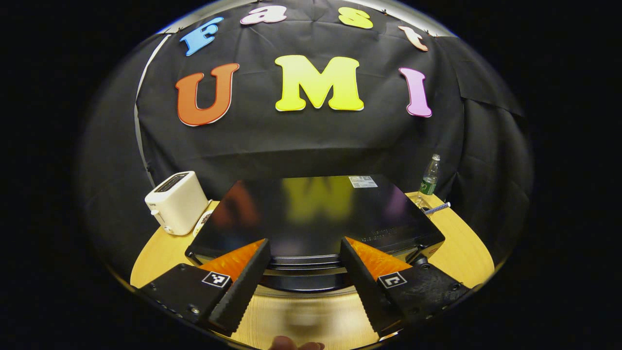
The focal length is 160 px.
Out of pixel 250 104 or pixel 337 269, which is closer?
pixel 337 269

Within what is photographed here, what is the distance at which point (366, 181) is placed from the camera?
0.260 meters

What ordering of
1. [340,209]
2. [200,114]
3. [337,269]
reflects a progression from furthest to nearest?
[200,114]
[340,209]
[337,269]

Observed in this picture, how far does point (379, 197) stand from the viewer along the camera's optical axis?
0.694 ft

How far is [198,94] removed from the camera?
39.4cm

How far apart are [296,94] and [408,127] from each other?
1.559ft

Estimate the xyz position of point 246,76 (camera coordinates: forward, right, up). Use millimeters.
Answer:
(415, -231, 422)

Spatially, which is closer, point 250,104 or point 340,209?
point 340,209

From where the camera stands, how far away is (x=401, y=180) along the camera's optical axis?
0.617 m

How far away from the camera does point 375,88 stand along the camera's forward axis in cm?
47.6

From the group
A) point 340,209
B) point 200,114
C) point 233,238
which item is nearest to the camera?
point 233,238

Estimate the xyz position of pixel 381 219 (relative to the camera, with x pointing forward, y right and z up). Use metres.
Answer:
(0.168, 0.086, -0.056)

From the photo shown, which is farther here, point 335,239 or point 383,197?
point 383,197

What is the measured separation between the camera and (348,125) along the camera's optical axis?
1.733ft

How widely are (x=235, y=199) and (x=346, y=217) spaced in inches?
6.43

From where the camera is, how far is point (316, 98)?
0.493 m

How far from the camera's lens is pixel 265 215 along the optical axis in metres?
0.185

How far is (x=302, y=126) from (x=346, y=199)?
15.74 inches

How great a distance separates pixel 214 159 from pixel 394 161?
2.379 feet

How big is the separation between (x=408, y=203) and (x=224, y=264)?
0.767ft

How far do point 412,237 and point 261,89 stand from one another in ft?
2.001

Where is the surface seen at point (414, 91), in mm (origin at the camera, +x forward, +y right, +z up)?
(444, 443, 421)

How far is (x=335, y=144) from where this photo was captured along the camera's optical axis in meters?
0.547
